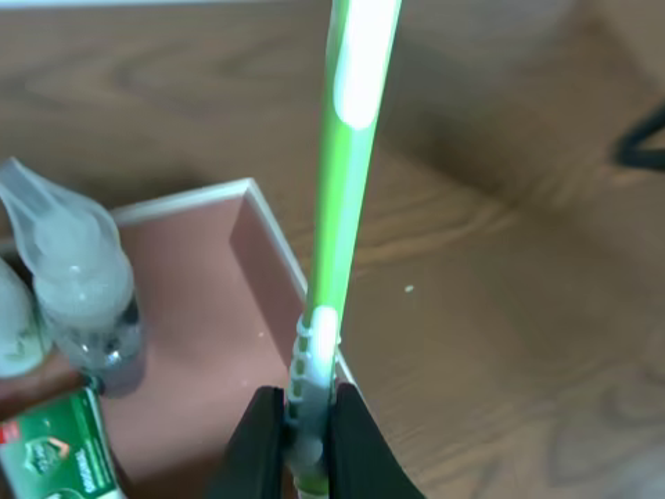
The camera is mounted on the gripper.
In this image, is the spot at [230, 93] over 30 cm away from the camera? Return a boolean.
True

Who's farther from the camera here, the spot at [446, 51] or the spot at [258, 162]?
The spot at [446, 51], by depth.

Quick check: how far is the spot at [514, 24] from the spot at [230, 93]? Round it.
Looks like 47 cm.

Which of these two is further from the camera: the spot at [647, 25], the spot at [514, 24]?
The spot at [647, 25] is the more distant one.

depth from camera for the spot at [577, 322]
Round it.
Roughly 47 cm.

Is the spot at [31, 99] more distant from the camera than 70 cm? Return a boolean.
False

Between the spot at [31, 99] and the spot at [577, 322], how far is it? Round it.
approx 55 cm

Not the pixel distance, the real one: how far is the spot at [258, 162] from the spot at [647, 25]? Round it.
About 79 cm.

